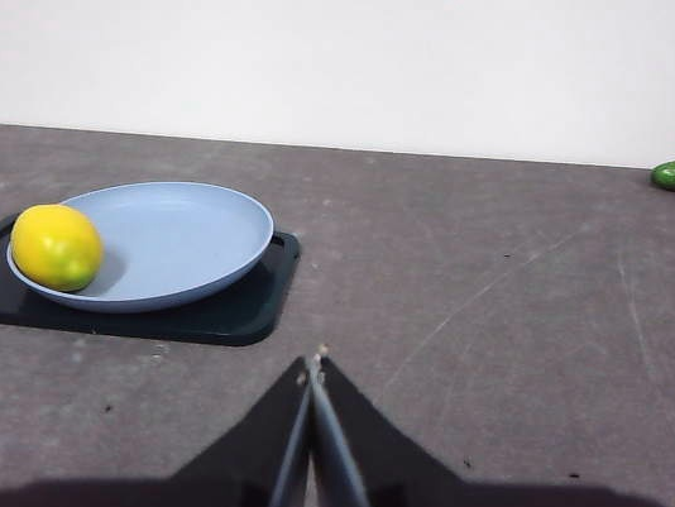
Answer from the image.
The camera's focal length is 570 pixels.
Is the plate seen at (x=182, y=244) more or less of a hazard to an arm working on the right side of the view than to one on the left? Less
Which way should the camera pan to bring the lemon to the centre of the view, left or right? Left
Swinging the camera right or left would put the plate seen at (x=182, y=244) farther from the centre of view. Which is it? Right
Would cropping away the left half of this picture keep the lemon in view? No
